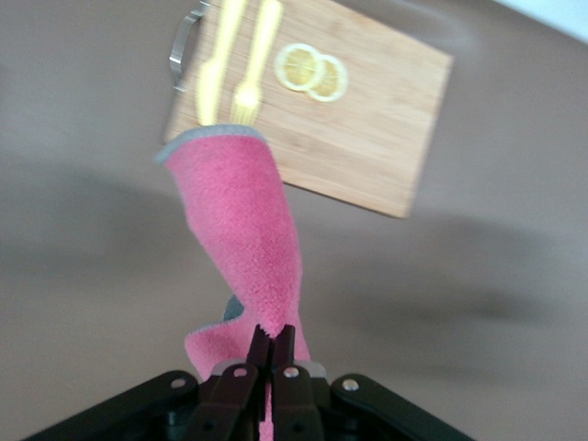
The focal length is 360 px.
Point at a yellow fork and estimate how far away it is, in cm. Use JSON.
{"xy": [248, 96], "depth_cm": 43.3}
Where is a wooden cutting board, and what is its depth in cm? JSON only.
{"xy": [354, 149], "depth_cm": 47.7}
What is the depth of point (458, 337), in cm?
55.2
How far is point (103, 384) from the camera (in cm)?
43.7
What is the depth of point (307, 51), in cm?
44.9
